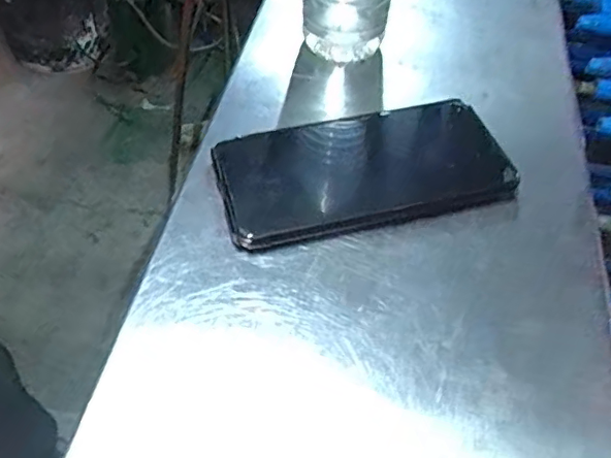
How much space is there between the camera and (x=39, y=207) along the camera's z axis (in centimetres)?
134.7

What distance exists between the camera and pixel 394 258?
11.92 inches

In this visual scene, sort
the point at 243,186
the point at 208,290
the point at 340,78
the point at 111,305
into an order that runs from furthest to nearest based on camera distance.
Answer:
1. the point at 111,305
2. the point at 340,78
3. the point at 243,186
4. the point at 208,290

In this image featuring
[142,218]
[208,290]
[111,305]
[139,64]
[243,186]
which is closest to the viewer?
[208,290]

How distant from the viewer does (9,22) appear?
1652mm

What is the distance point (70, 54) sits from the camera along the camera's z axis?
5.326 feet

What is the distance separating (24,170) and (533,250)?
143.9cm

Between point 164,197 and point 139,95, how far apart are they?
432mm

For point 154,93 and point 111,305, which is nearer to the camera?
point 111,305

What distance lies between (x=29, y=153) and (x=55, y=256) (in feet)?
1.335

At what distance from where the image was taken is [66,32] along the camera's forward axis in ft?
5.280

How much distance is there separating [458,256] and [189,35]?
131.6cm

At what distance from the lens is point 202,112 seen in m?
1.647

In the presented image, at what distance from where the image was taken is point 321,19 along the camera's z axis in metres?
0.398

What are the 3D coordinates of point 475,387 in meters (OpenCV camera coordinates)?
(0.077, 0.072, 0.264)

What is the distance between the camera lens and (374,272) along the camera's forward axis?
297mm

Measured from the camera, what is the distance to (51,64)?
1.640m

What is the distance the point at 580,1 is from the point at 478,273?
0.401m

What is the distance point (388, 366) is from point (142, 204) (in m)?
1.130

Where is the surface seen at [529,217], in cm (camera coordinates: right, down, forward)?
(12.6, -0.7, 32.5)

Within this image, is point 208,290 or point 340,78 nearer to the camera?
point 208,290

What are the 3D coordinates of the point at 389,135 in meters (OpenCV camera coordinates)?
(0.052, -0.058, 0.360)

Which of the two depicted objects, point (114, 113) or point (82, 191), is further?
point (114, 113)
